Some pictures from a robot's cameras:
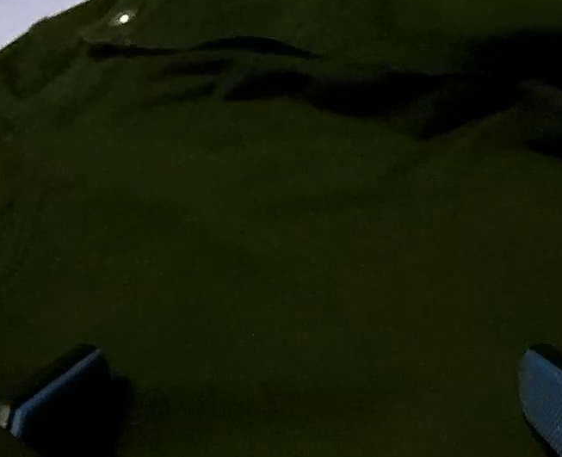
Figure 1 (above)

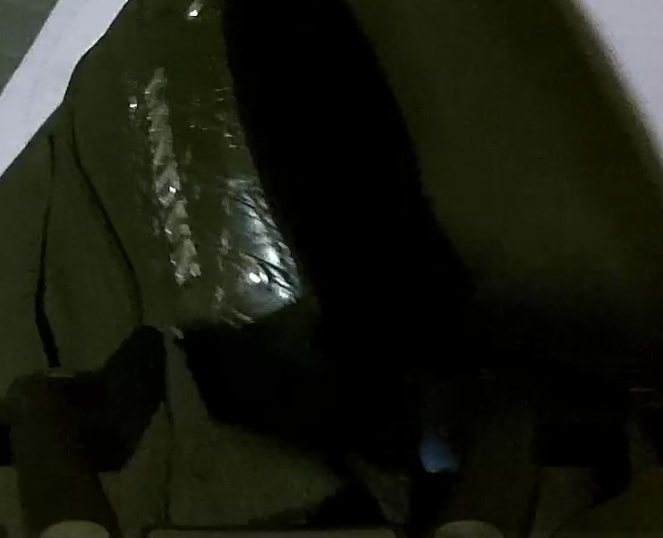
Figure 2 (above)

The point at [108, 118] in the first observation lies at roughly 254 millimetres from the camera.
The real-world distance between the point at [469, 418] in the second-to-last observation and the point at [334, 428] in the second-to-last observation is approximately 29 millimetres.
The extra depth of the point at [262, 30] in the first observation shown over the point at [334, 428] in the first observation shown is 118 millimetres.
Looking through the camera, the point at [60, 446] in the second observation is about 76 millimetres away.
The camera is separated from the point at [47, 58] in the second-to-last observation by 311 millimetres.
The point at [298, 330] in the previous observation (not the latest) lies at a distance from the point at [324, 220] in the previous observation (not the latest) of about 42 millimetres.
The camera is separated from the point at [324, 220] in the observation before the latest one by 187 millimetres.
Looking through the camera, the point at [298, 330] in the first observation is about 157 millimetres away.
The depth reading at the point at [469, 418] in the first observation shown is 128 millimetres.
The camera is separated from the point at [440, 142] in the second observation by 141 millimetres.
